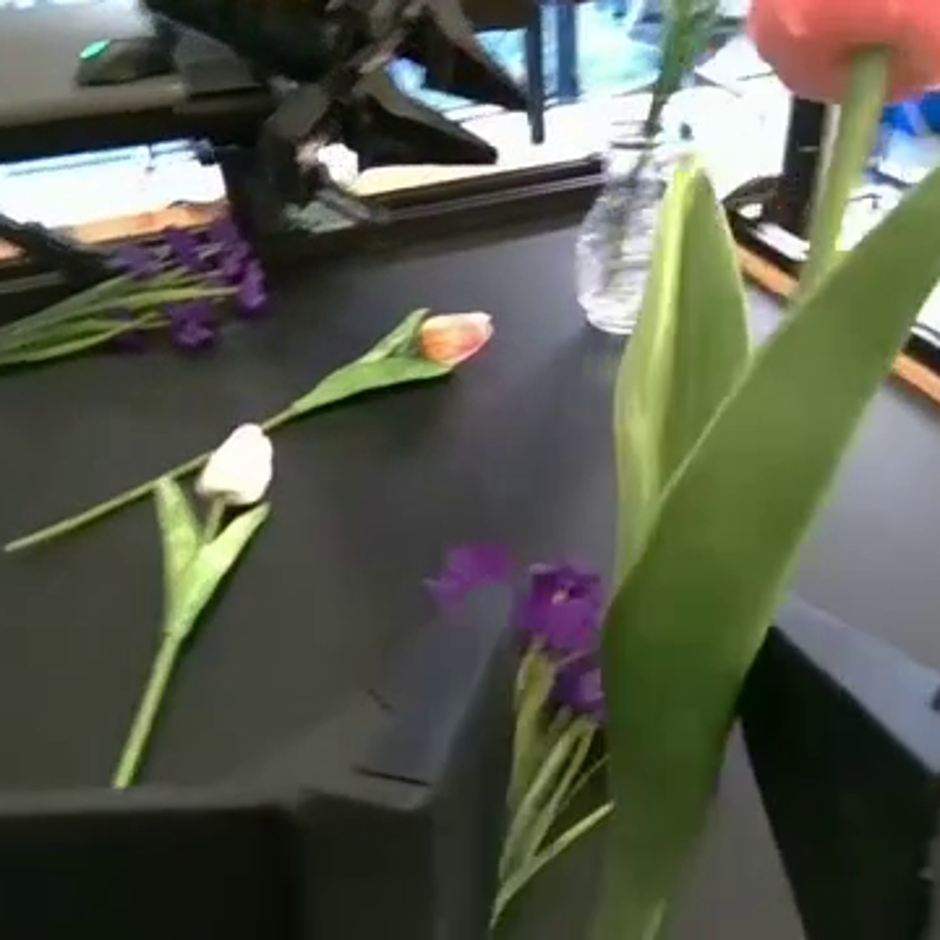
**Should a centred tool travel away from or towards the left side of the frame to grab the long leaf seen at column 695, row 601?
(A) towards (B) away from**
B

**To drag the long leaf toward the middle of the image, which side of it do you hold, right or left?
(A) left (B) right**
A

